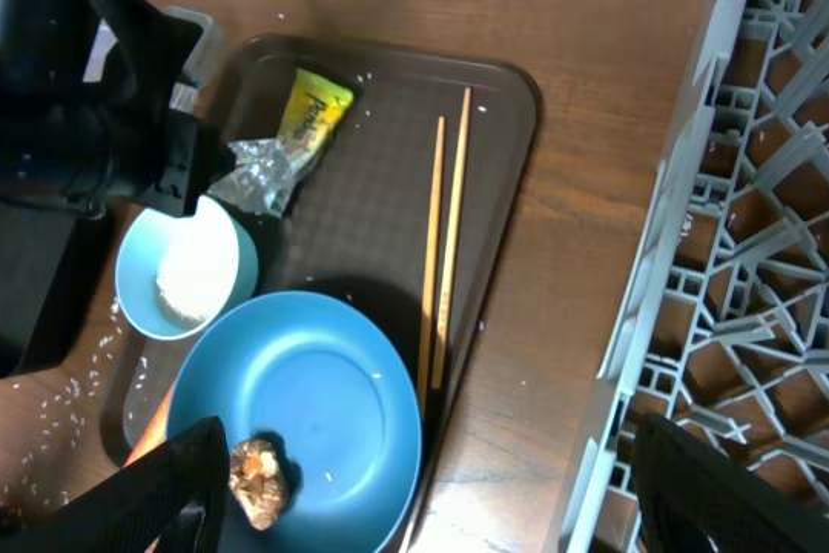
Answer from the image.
Does the direction the gripper faces take it within 0.05 m of the black tray @ (x=344, y=248)? Return a boolean.
False
What direction, left or right, puts the gripper in line with the light-blue cup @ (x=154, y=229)? Reply in plain English.
Pretty sure it's left.
The light-blue cup: how far in front of the fingers, along the direction the hand points (metres)? Reply in plain English.
0.328 m forward.
